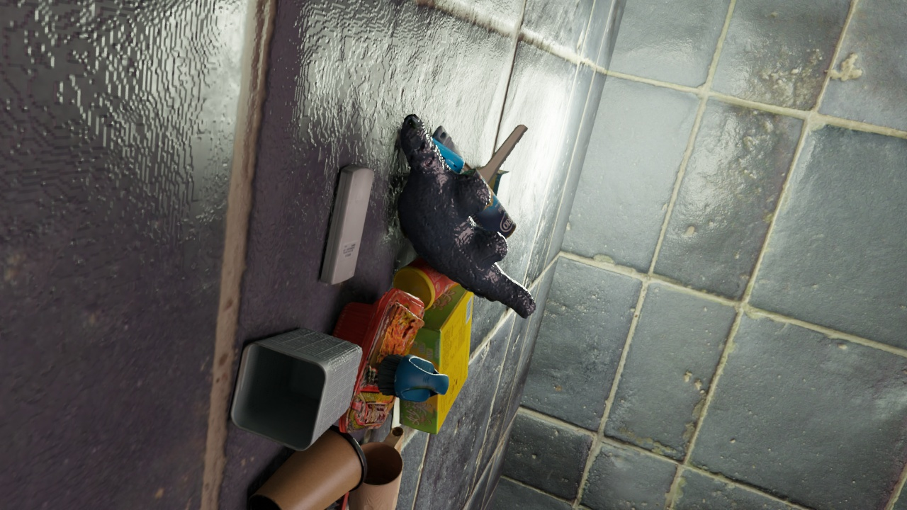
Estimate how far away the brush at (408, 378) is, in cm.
81.4
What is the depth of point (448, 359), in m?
1.015
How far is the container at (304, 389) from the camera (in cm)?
67.1
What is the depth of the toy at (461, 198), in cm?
89.3
